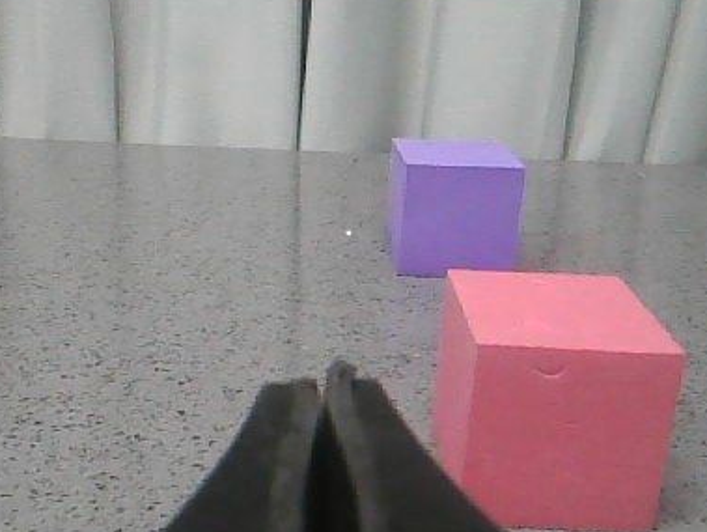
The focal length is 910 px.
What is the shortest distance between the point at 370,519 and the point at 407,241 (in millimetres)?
389

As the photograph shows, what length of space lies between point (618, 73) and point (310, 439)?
0.662 metres

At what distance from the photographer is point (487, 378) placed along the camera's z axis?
0.266 meters

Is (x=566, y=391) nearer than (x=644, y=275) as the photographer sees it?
Yes

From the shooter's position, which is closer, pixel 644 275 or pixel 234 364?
pixel 234 364

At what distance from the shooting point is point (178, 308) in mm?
421

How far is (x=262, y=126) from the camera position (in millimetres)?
723

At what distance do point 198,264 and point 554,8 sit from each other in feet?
1.181

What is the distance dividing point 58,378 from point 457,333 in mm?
161

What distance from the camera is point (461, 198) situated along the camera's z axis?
1.517 feet

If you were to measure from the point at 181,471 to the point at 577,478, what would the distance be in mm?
124

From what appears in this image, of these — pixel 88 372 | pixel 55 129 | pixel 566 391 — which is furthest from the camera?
pixel 55 129

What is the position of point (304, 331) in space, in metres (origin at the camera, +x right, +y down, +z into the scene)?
(-0.022, 0.029, 0.405)

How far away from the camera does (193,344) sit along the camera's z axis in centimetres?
38.7

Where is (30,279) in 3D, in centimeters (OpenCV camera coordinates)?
(-15.8, 0.6, 44.4)

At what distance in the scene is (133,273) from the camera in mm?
460

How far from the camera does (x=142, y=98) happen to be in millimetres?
721

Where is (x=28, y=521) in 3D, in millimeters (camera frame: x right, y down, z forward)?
(-96, 75, 271)

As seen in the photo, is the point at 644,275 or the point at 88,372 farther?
the point at 644,275

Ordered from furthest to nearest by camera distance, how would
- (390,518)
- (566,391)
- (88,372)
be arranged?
(88,372) > (566,391) > (390,518)

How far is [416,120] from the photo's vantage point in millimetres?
746

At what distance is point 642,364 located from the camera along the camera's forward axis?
0.864 feet

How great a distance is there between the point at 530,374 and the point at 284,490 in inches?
7.27
